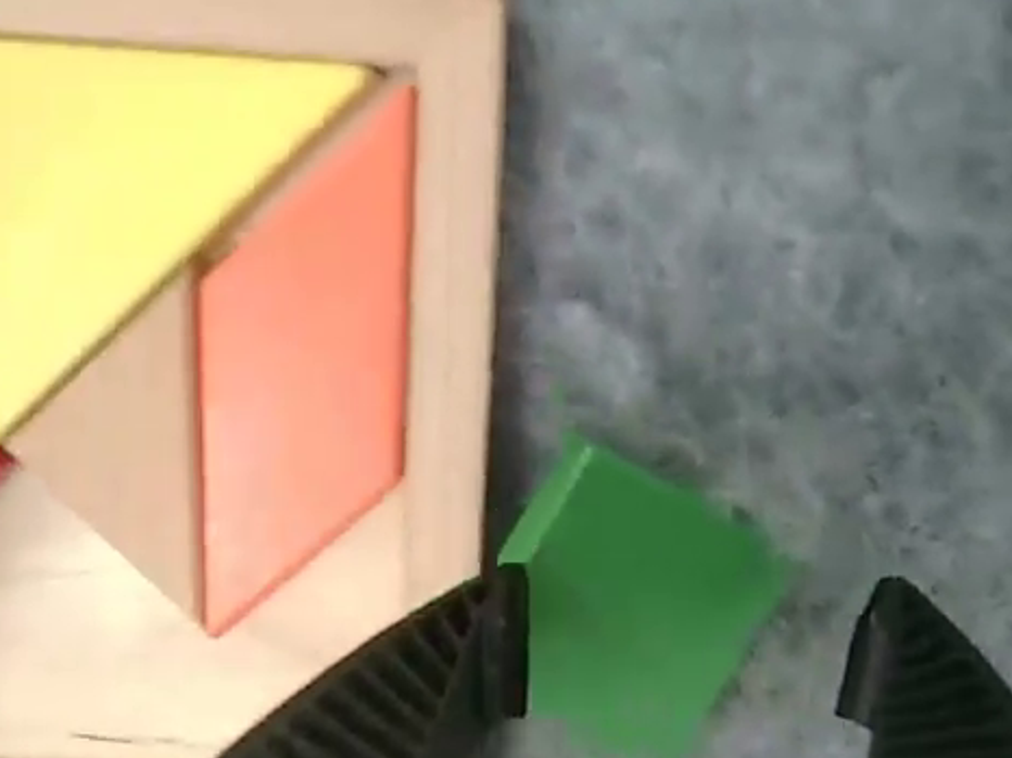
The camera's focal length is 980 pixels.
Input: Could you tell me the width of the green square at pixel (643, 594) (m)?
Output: Probably around 0.036 metres.
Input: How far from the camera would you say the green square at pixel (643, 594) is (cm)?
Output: That's 13.1 centimetres.
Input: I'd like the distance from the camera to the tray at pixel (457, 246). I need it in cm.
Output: 12.3 centimetres.
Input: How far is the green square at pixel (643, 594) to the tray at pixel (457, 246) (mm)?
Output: I'd say 51 millimetres.
